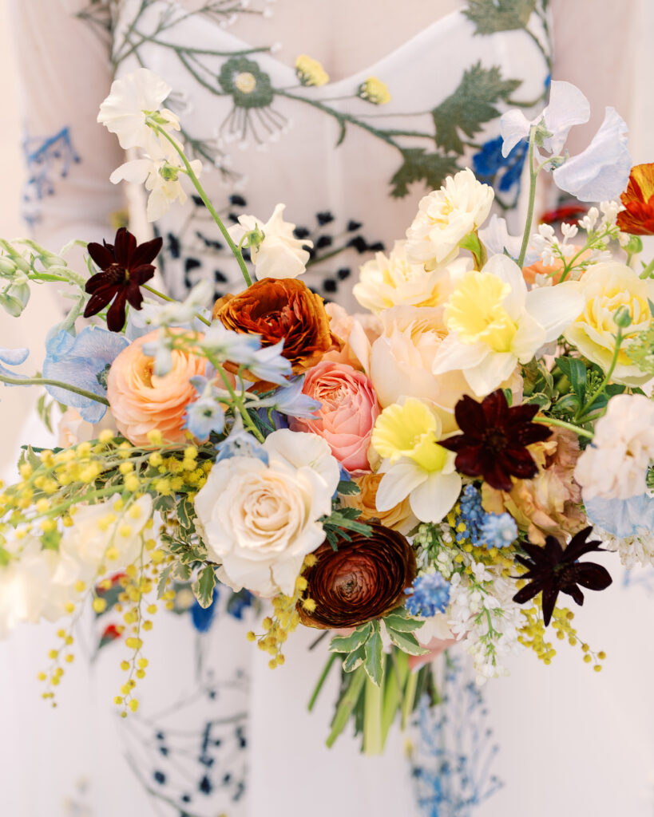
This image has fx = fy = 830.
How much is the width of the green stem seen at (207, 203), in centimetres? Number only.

0.3

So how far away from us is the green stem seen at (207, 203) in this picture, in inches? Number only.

18.7

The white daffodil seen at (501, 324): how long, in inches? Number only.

3.5

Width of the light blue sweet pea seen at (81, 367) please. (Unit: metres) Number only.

0.049

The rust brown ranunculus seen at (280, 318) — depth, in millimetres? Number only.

465

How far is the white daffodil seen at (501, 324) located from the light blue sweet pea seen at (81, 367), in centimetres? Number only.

24.3

